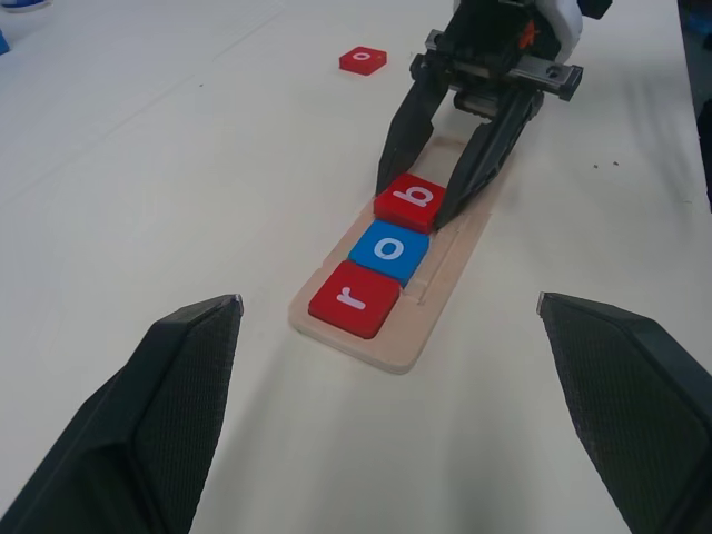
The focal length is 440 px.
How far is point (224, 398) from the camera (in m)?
0.09
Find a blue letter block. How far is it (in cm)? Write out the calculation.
Position in the image: (389, 249)
Opposite edges: (362, 235), (418, 262)
Apparent span = sqrt((418 - 362)**2 + (262 - 235)**2) = 62 px
Real span ~ 3.2 cm
Distance = focal length * real span / apparent span = 440 * 3.2 / 62 = 22.7 cm
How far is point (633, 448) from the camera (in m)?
0.07
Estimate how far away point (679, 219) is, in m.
0.24
